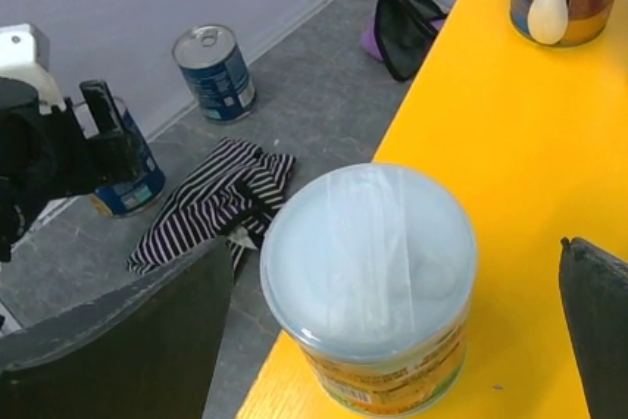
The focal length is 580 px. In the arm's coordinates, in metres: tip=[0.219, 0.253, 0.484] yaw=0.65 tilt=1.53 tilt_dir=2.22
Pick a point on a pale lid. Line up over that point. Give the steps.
Pale lid: at (368, 262)
Going straight down, the gripper lands at: (403, 321)
Offset right in the image ≈ -0.012 m
Offset up in the image ≈ 0.019 m
Image right, in the arm's axes = (cos(yaw), sin(yaw)) = (cos(0.65), sin(0.65)) = (0.796, 0.605)
Image up, in the arm's axes = (-sin(yaw), cos(yaw)) = (-0.605, 0.796)
Move = offset right * image right + offset up * image up = -0.012 * (0.796, 0.605) + 0.019 * (-0.605, 0.796) = (-0.021, 0.008) m
Goal = tip + move = (0.219, 0.253) + (-0.021, 0.008) = (0.198, 0.261) m
Length of the move = sqrt((-0.021)^2 + 0.008^2) = 0.022 m
Lined up before moving (within 0.02 m)? 0.022 >= 0.02, so no
